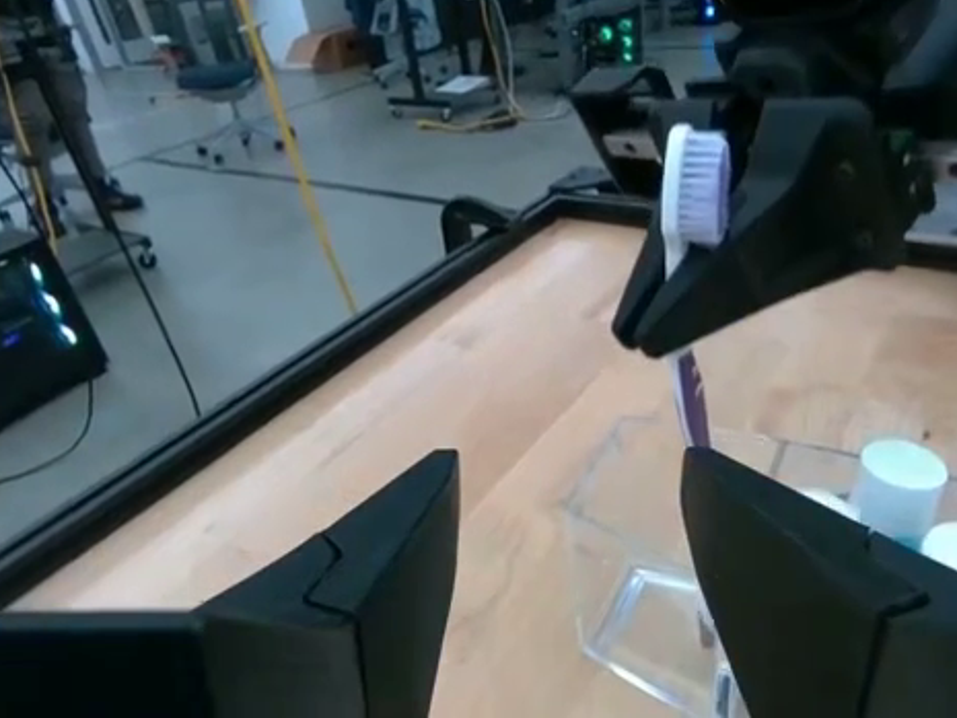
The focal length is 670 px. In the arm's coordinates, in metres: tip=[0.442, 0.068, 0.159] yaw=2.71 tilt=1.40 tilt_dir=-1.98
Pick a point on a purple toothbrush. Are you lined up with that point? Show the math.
Purple toothbrush: at (694, 204)
Spot straight below the gripper: below the image
Error right in the image ≈ 0.040 m
Error up in the image ≈ 0.079 m
Image right, in the arm's axes = (cos(yaw), sin(yaw)) = (cos(2.71), sin(2.71)) = (-0.908, 0.418)
Image up, in the arm's axes = (-sin(yaw), cos(yaw)) = (-0.418, -0.908)
Move = error right × image right + error up × image up = 0.040 × (-0.908, 0.418) + 0.079 × (-0.418, -0.908) = (-0.069, -0.055) m
Goal = tip + move = (0.442, 0.068) + (-0.069, -0.055) = (0.373, 0.013) m
Distance to move = √((-0.069)² + (-0.055)²) = 0.088 m
Lined up (within 0.02 m)? 0.088 ≥ 0.02, so no
